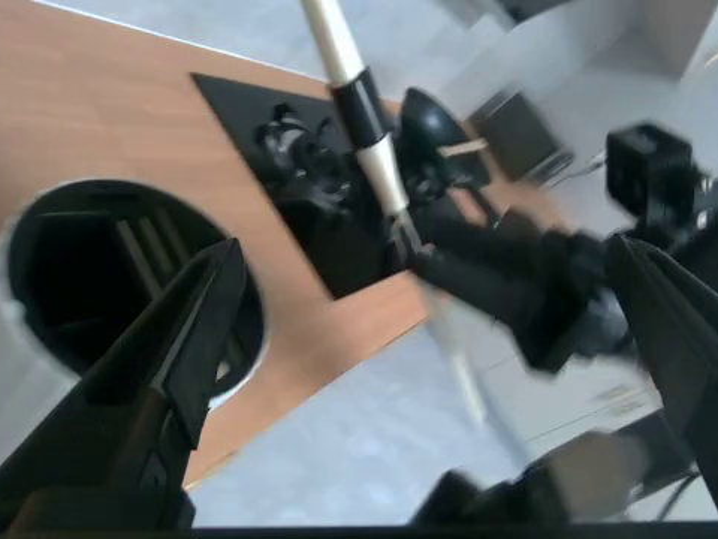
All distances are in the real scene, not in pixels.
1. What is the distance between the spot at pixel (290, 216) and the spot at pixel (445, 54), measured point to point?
Approximately 2.5 feet.
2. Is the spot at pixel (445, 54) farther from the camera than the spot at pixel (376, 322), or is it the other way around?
It would be the spot at pixel (445, 54).
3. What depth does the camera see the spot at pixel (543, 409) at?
The camera is 7.0 feet from the spot at pixel (543, 409).
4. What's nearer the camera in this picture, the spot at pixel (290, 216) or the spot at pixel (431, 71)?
The spot at pixel (290, 216).
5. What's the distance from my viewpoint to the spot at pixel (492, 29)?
It's about 4.1 feet away.
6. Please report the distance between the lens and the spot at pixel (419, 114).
About 3.3 feet from the camera.
